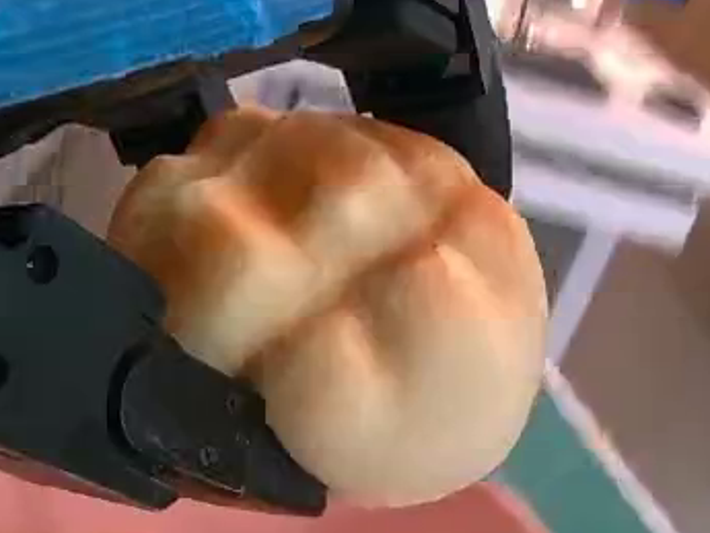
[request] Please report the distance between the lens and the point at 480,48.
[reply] 0.143 metres.
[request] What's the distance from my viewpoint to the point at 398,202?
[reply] 0.123 metres.
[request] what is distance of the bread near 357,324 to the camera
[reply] 0.118 metres.
